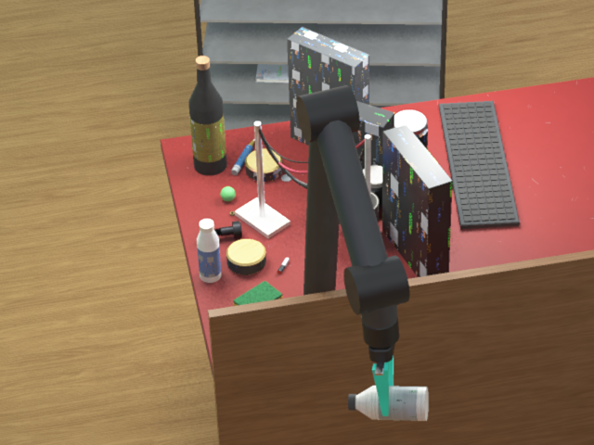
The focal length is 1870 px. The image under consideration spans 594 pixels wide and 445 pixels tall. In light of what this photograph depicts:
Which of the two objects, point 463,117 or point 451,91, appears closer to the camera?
point 463,117

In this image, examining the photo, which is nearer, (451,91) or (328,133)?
(328,133)

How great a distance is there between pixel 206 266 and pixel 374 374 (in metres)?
0.797

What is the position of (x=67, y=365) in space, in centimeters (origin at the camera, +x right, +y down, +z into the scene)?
(-61.8, 38.6, 502.2)

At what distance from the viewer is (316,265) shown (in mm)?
3568

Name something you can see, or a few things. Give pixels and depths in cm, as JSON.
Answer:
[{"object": "marker", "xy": [242, 158], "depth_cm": 427.8}, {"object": "can", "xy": [267, 166], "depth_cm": 422.7}]

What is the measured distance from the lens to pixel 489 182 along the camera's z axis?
4.194 meters

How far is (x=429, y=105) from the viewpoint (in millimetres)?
4434

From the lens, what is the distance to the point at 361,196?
10.555ft

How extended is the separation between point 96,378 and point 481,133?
52.03 inches

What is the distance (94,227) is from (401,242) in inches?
64.36

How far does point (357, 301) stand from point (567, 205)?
1.118m

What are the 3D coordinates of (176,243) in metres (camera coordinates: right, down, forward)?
(-0.346, 0.060, 5.375)

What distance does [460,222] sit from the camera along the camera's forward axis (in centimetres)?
410.1

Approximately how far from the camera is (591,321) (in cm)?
375.2

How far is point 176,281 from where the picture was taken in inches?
206.97

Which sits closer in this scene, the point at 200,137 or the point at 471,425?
the point at 471,425

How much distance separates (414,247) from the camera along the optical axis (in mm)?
3956
